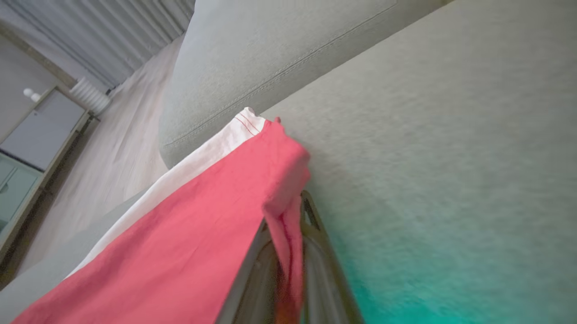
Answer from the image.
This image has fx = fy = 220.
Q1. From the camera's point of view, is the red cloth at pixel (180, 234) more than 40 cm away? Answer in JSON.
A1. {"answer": false}

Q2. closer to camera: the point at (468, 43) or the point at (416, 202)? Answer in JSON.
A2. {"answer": "point at (416, 202)"}

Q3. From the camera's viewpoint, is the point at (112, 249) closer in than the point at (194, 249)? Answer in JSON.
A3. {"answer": false}

